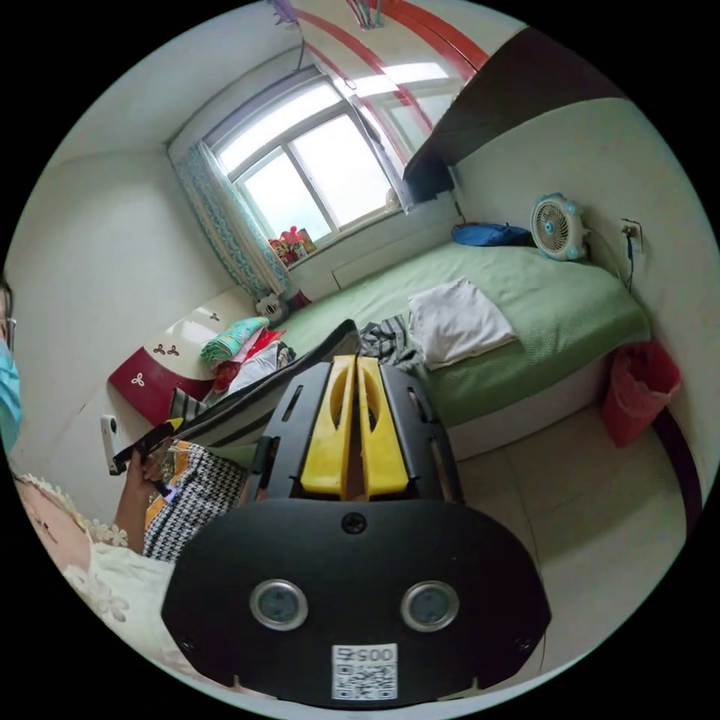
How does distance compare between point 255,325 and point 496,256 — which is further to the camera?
point 255,325

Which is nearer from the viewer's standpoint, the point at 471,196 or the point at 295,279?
the point at 471,196

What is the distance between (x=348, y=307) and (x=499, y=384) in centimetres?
99.4

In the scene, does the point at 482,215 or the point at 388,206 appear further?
the point at 388,206

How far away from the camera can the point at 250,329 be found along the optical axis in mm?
1359

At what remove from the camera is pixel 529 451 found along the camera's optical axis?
22.88 inches

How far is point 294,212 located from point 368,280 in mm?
1076

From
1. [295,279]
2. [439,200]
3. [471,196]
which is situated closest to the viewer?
[471,196]

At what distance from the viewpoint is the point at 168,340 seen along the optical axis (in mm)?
1064

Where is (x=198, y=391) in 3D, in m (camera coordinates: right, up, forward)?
(-1.018, -0.163, 1.130)

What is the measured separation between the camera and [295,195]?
161.3 centimetres

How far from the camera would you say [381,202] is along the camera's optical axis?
5.350 ft

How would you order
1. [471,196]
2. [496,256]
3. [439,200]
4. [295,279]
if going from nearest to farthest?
1. [496,256]
2. [471,196]
3. [439,200]
4. [295,279]

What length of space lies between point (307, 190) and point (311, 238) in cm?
48.7

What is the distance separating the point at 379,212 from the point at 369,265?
0.537 m

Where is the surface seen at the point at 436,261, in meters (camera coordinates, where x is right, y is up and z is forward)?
(0.504, 0.662, 1.200)

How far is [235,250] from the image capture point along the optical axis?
168.0 cm

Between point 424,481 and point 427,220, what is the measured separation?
205.4cm

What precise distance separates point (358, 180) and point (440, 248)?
1031mm

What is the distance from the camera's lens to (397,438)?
0.074 m

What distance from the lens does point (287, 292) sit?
1.904 metres

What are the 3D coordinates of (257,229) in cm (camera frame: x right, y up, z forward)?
(-91.6, 124.9, 159.4)

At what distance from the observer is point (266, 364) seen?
846 mm
